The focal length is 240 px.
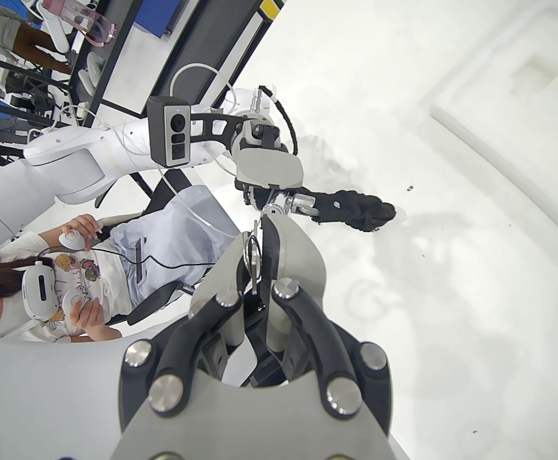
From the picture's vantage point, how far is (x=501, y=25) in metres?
0.310

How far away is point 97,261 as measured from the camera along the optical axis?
2.418ft

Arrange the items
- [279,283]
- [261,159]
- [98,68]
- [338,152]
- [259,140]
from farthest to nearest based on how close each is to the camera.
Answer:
1. [98,68]
2. [338,152]
3. [259,140]
4. [261,159]
5. [279,283]

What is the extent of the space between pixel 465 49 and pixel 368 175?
233 millimetres

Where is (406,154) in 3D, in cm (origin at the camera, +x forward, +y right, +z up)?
(38.2, 20.5, 12.2)

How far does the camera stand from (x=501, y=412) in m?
0.304

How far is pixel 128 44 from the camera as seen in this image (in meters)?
2.236

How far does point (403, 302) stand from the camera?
378 mm

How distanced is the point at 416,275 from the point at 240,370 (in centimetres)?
37.7

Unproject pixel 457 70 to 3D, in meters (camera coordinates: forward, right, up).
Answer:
(0.345, 0.272, 0.243)

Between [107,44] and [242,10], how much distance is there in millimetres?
512

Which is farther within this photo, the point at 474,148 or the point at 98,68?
the point at 98,68

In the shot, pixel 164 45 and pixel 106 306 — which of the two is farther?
pixel 164 45

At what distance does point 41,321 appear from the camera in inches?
22.92

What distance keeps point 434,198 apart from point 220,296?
386 millimetres

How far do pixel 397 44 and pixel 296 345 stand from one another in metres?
0.510

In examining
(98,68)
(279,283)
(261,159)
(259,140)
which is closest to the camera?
(279,283)

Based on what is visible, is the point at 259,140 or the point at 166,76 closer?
the point at 259,140

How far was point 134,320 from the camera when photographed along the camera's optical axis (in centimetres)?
74.0

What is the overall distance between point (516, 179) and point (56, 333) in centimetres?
109.9

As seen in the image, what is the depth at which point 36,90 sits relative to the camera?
111.46 inches

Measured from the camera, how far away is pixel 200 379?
60 mm

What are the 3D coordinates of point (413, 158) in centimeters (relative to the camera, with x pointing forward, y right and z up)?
(37.7, 21.4, 11.4)
